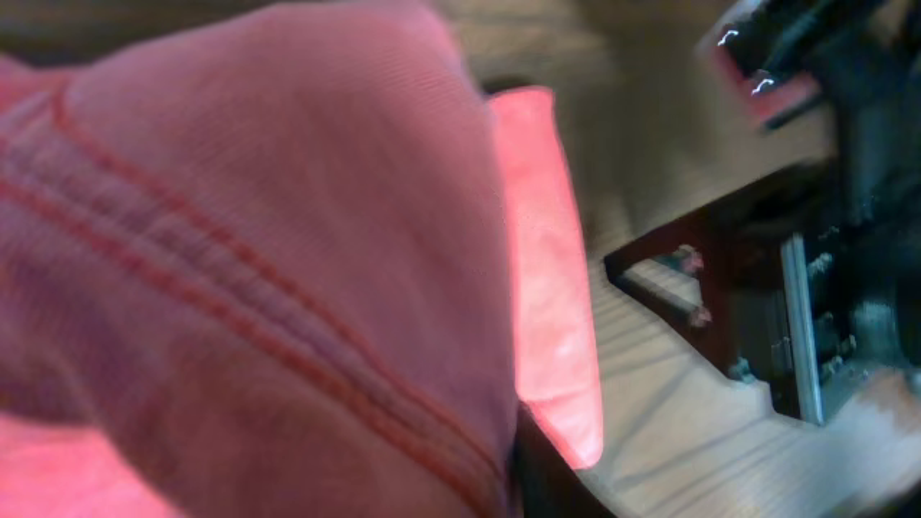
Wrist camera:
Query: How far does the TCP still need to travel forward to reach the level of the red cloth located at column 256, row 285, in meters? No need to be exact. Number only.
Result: 0.04
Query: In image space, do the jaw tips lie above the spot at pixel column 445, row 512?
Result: yes
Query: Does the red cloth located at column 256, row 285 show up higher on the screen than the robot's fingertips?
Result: yes
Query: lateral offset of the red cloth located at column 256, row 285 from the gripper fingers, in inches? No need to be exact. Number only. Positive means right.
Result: -2
